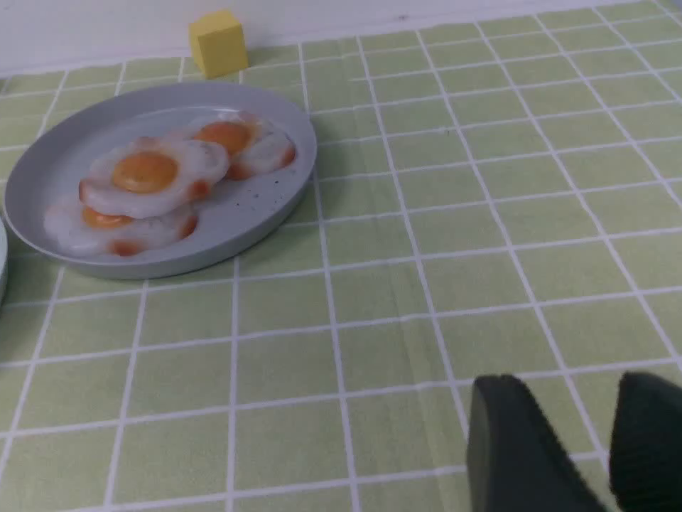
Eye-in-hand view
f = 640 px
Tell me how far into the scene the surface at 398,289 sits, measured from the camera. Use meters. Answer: I'd say 0.320 meters.
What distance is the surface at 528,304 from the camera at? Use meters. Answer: That's 0.307 meters.
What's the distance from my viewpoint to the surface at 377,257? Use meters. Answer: 0.338 meters or so.
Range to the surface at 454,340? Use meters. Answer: Depth: 0.294 meters.
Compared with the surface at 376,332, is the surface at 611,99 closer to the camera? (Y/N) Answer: N.
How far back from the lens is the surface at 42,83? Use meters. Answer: 0.515 meters, roughly.
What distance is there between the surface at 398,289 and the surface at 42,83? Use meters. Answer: Just about 0.367 meters.
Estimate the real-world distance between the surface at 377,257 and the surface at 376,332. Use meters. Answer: About 0.052 meters apart.
